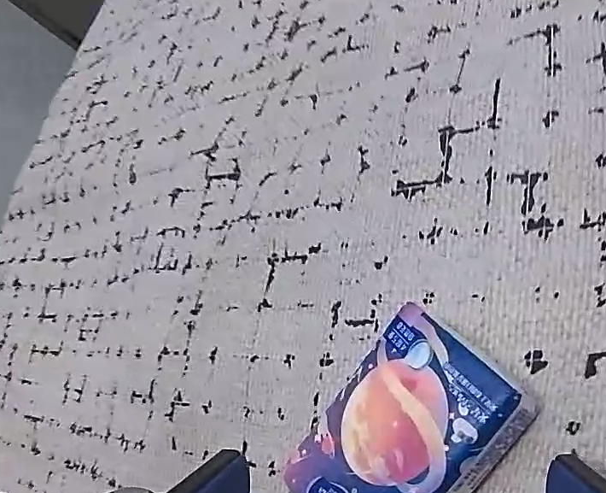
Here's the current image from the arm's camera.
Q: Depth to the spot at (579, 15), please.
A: ~0.21 meters
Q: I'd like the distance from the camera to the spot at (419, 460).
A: ~0.16 meters
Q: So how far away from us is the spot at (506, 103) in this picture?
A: ~0.21 meters
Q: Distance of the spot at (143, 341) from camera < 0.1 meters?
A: No
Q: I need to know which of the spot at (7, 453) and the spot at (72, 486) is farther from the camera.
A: The spot at (7, 453)
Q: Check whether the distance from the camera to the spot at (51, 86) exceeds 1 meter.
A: Yes
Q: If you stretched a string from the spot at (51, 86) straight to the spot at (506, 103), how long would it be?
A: ~1.51 meters
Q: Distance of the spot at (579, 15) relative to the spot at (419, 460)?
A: ~0.17 meters
